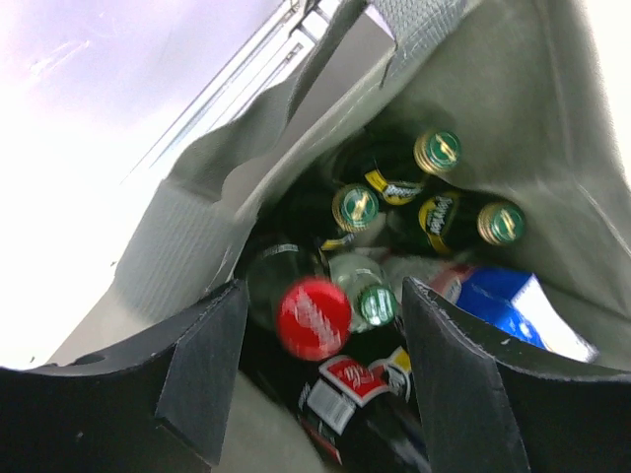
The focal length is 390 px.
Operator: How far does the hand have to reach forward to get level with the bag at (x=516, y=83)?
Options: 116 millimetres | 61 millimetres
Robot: 116 millimetres
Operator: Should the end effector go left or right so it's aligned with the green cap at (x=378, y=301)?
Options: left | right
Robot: right
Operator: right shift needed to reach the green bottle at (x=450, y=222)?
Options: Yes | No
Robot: Yes
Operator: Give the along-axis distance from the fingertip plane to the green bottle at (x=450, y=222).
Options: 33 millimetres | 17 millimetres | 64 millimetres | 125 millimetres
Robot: 125 millimetres
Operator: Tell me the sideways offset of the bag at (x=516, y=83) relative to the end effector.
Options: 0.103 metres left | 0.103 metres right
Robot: 0.103 metres right
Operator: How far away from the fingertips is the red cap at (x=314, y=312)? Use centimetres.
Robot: 1.6 centimetres
